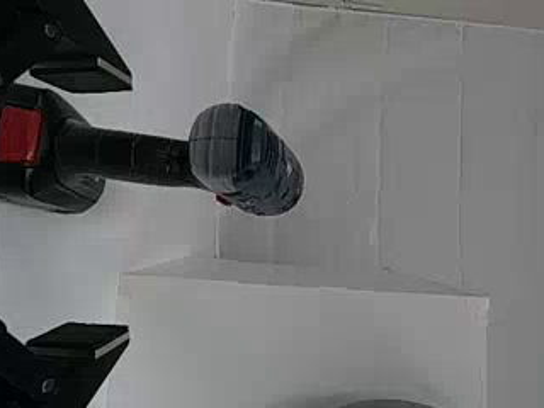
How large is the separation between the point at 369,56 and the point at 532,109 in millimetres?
494

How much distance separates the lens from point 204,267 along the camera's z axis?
0.50 meters

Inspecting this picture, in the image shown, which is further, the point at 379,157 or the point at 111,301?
the point at 379,157

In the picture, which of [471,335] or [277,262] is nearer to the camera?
[471,335]

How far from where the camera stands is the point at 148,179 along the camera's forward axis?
22.0cm

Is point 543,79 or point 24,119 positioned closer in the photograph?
point 24,119

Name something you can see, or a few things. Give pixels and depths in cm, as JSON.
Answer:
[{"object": "drill", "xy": [247, 158], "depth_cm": 17.7}]

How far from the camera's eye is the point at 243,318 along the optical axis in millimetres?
390

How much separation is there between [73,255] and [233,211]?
0.68 meters

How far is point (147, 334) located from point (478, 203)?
3.017ft

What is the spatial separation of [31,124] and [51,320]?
0.16 metres

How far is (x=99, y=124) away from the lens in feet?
1.11

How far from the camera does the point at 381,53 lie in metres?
1.02

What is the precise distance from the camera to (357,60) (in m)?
1.02

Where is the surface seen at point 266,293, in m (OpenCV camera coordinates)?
(-0.006, 0.095, 0.392)

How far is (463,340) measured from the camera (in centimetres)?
38.3

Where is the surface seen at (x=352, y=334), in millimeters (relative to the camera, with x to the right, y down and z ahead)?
(87, 139, 386)

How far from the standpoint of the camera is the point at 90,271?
33.6 centimetres
